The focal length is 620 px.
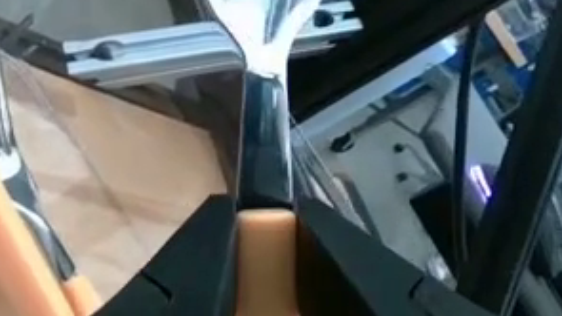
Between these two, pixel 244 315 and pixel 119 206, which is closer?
pixel 244 315

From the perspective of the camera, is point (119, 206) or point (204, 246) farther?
point (119, 206)

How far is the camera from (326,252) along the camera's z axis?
8.5 centimetres

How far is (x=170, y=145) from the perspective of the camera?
13.15 inches

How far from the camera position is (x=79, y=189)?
255 mm

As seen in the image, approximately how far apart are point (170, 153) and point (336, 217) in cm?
24.1

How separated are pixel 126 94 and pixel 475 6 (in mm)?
174

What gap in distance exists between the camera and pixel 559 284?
0.658 metres

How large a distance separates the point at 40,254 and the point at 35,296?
0.048ft

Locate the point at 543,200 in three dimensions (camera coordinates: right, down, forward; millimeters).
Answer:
(105, 17, 266)

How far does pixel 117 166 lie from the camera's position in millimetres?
285

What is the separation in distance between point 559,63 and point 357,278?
8.75 inches

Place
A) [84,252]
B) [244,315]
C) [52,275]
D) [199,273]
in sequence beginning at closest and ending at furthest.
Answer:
[199,273], [244,315], [52,275], [84,252]

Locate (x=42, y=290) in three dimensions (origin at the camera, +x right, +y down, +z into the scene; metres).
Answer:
(-0.074, 0.041, 0.187)

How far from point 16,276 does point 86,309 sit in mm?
29

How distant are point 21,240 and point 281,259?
11.9 centimetres

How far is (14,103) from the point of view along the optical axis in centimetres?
24.2

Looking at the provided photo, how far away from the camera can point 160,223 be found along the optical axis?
293mm

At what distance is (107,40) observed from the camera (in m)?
0.295

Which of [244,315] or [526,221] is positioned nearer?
[244,315]

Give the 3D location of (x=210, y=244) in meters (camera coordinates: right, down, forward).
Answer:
(-0.010, 0.012, 0.085)

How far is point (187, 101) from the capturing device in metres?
0.348

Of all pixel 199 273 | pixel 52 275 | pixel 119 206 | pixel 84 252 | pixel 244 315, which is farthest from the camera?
pixel 119 206
